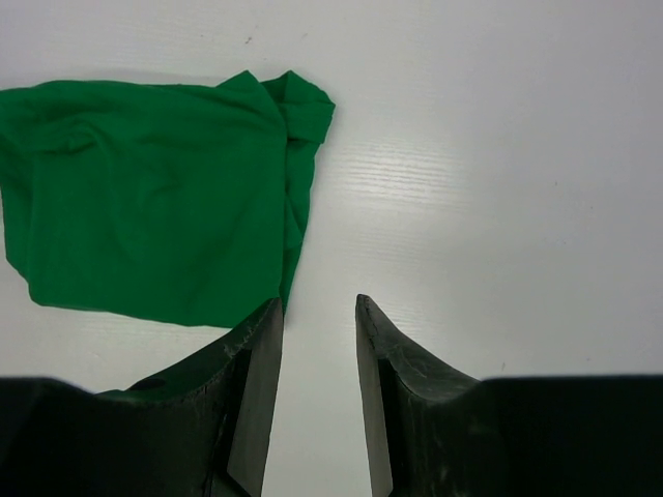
From where the picture was taken, the green t-shirt at (156, 198) is about 0.31 metres away.
In the real scene, point (312, 75) and the green t-shirt at (156, 198) are separated by 0.16 metres, point to point.
Measured in 3D, the distance from point (383, 220) to point (613, 395) is 0.32 metres.
The 3D distance between point (194, 320) and point (294, 358) comes to 0.10 metres.
Relative to the camera, point (613, 395) sits at a depth of 0.03 metres.
Between point (192, 308) and point (229, 164), the distance is 0.12 metres.
